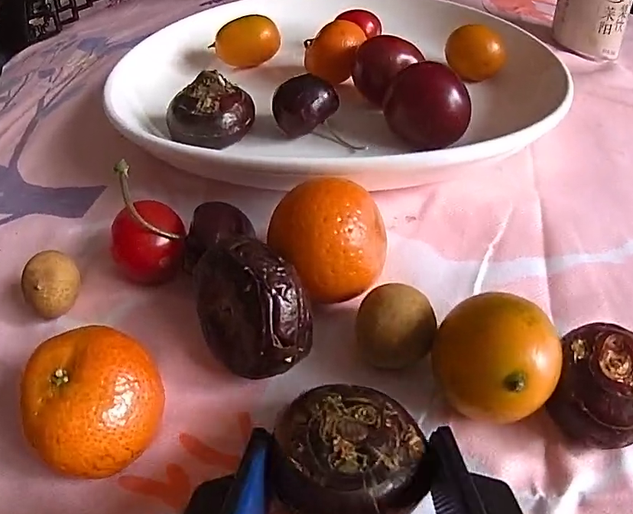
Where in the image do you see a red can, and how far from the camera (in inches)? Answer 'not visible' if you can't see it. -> not visible
What is the depth value of the kumquat located at (496, 355)? (Unit: inches)
Answer 'not visible' if you can't see it. -> 4.2 in.
From the spot at pixel (504, 165), how far is the white plate located at (148, 76)? (Unit: inches)
Answer 'not visible' if you can't see it. -> 8.2 in.
What distance is the drink can from the camera at? (Unit: inches)
Answer 'not visible' if you can't see it. -> 11.7 in.
